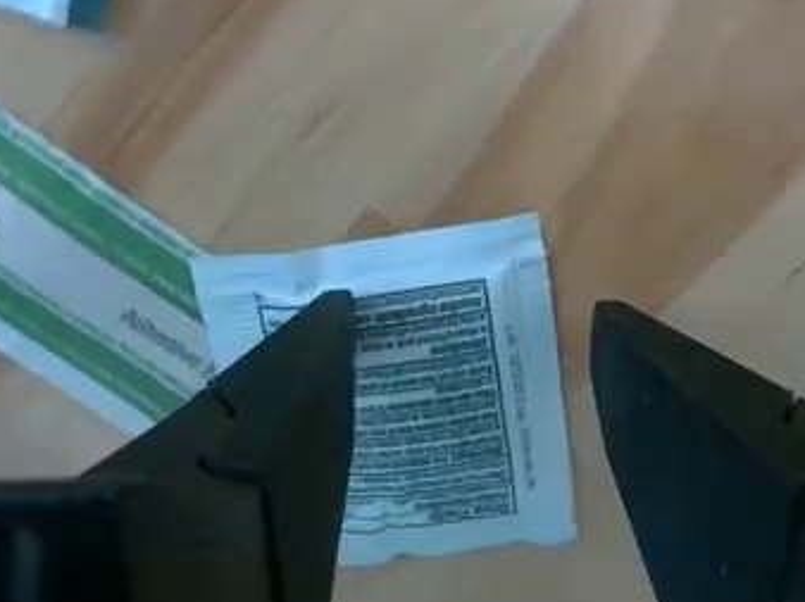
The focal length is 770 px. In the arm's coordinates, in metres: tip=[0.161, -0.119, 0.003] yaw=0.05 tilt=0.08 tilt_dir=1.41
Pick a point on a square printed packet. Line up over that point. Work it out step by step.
Square printed packet: at (441, 405)
Going straight down, the gripper lands at: (478, 312)
Error right in the image ≈ -0.006 m
Error up in the image ≈ -0.017 m
Image right, in the arm's axes = (cos(yaw), sin(yaw)) = (cos(0.05), sin(0.05)) = (0.999, 0.050)
Image up, in the arm's axes = (-sin(yaw), cos(yaw)) = (-0.050, 0.999)
Move = error right · image right + error up · image up = -0.006 · (0.999, 0.050) + (-0.017) · (-0.050, 0.999) = (-0.005, -0.017) m
Target = tip + move = (0.161, -0.119) + (-0.005, -0.017) = (0.156, -0.136) m
Length of the move = √((-0.005)² + (-0.017)²) = 0.018 m
Lined up to begin with (within 0.02 m)? 0.018 < 0.02, so yes
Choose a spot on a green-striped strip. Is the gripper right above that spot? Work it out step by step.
Green-striped strip: at (1, 227)
Going straight down, the gripper lands at: (478, 312)
Error right in the image ≈ -0.074 m
Error up in the image ≈ 0.012 m
Image right, in the arm's axes = (cos(yaw), sin(yaw)) = (cos(0.05), sin(0.05)) = (0.999, 0.050)
Image up, in the arm's axes = (-sin(yaw), cos(yaw)) = (-0.050, 0.999)
Move = error right · image right + error up · image up = -0.074 · (0.999, 0.050) + 0.012 · (-0.050, 0.999) = (-0.075, 0.008) m
Target = tip + move = (0.161, -0.119) + (-0.075, 0.008) = (0.086, -0.111) m
Length of the move = √((-0.075)² + 0.008²) = 0.075 m
Lined up (within 0.02 m)? 0.075 ≥ 0.02, so no
